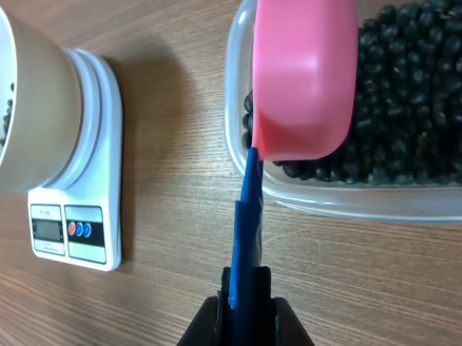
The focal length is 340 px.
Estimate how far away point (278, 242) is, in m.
0.24
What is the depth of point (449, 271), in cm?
18.0
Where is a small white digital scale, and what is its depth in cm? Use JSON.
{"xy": [75, 204], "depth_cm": 33.7}
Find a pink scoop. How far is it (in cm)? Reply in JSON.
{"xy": [305, 59], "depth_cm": 11.5}
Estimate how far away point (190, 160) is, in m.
0.28
